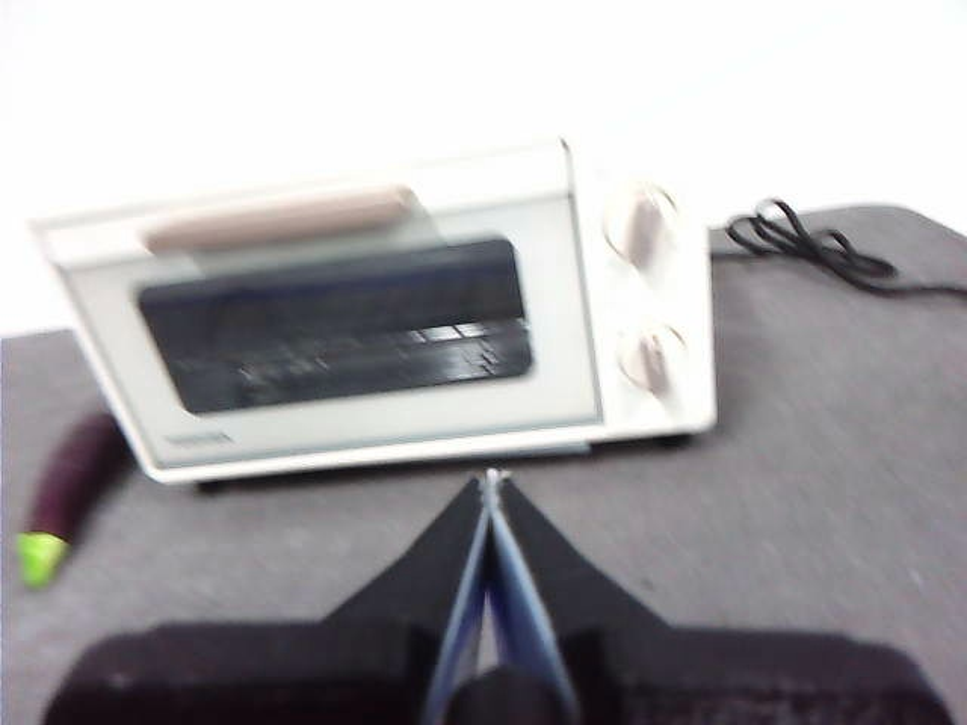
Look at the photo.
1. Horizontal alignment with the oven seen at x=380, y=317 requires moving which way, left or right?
left
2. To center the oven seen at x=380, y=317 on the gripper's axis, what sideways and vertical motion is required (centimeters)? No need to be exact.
6 to the left, 4 down
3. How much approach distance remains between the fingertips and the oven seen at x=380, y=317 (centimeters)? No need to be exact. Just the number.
25
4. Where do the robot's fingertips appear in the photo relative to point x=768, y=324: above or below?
below
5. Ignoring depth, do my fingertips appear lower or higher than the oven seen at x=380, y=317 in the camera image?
lower
